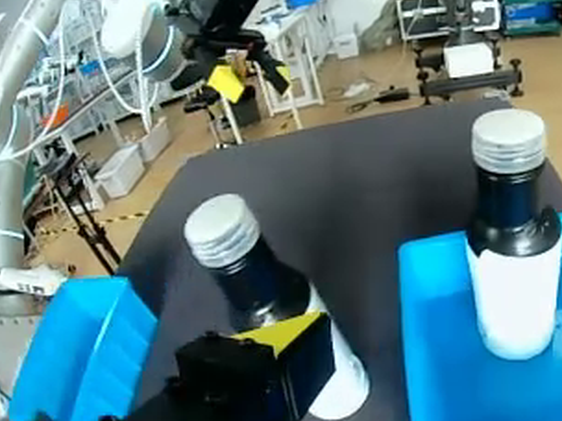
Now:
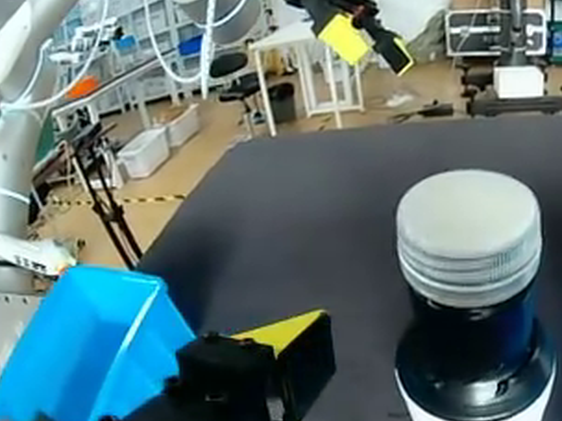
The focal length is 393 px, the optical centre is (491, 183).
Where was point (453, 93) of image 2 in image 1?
[409, 76]
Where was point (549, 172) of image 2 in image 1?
[434, 159]
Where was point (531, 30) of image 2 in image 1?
[482, 6]
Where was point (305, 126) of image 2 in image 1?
[269, 126]
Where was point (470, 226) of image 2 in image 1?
[207, 231]
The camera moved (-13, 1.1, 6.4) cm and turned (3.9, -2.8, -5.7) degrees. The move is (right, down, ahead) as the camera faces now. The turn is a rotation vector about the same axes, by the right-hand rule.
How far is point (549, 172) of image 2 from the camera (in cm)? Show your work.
Match in image 1: (434, 159)
Lens distortion: small
Corrected for the turn = (434, 159) rotated by (-3.9, 2.8, 5.7) degrees = (455, 181)
Disparity in x = 455 - 549 = -94 px
Pixels from centre = 455 - 491 = -36 px
Depth = (focal length · move right - pixels from centre · move ahead) / disparity = (393 · (-13) - (-36) · 6.4) / (-94) = (-5109 - (-230.4)) / (-94) = -4878.6 / (-94) = 51.9 cm
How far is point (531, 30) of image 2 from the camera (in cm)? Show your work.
Match in image 1: (482, 6)
Lens distortion: too large to triangulate
Depth by eye ≈ 339.0 cm
